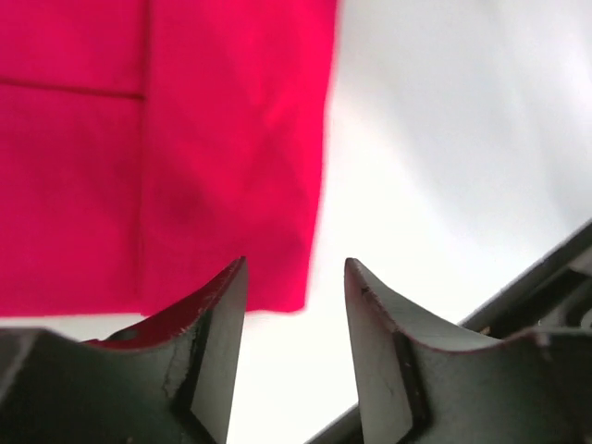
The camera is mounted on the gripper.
**Verify: the spot at [178, 171] has smaller depth from the camera than the spot at [491, 390]. Reply YES or NO.**
NO.

**Verify: the spot at [413, 414] has smaller depth from the camera than the spot at [567, 265]. Reply YES or NO.**
YES.

**Verify: the spot at [46, 162] has smaller depth from the camera than the spot at [376, 306]. Reply YES or NO.**
NO.

**From the camera, how far is the spot at [252, 191]? No need to be exact.**
Looks like 18 centimetres.

**If you measured straight from the spot at [491, 390] to the spot at [567, 265] with a ruler, what would you get? No need to be exact.**
That's roughly 30 centimetres.

